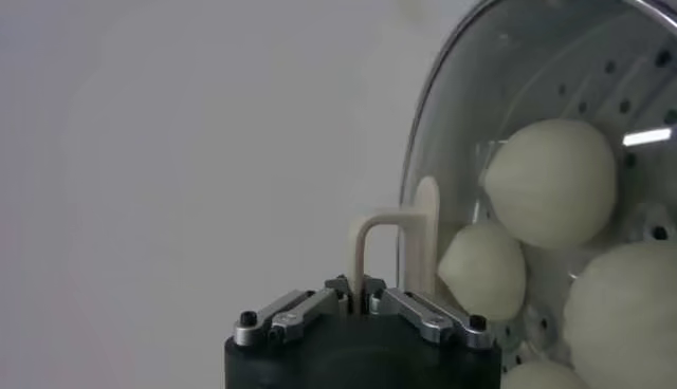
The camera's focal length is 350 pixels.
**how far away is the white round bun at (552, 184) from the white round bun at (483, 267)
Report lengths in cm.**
8.5

